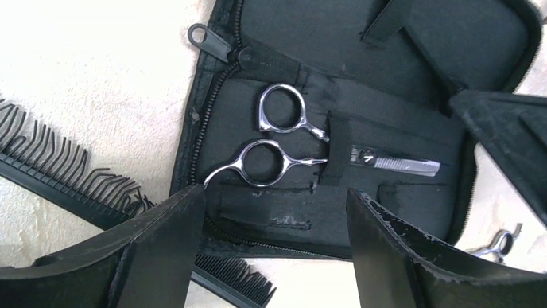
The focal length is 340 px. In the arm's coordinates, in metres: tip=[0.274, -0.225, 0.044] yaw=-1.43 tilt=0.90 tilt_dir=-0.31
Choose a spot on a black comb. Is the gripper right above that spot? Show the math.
Black comb: pixel (34, 160)
Going straight down, the gripper lands at: (248, 183)
Error right in the picture ≈ -0.089 m
Error up in the picture ≈ 0.016 m
Picture right, in the arm's axes = (cos(yaw), sin(yaw)) = (cos(-1.43), sin(-1.43)) = (0.140, -0.990)
Picture up, in the arm's axes = (-sin(yaw), cos(yaw)) = (0.990, 0.140)
Move = error right * picture right + error up * picture up = -0.089 * (0.140, -0.990) + 0.016 * (0.990, 0.140) = (0.003, 0.090) m
Target = tip + move = (0.274, -0.225) + (0.003, 0.090) = (0.277, -0.135) m
Distance to move = sqrt(0.003^2 + 0.090^2) = 0.090 m
Lined up (within 0.02 m)? 0.090 >= 0.02, so no
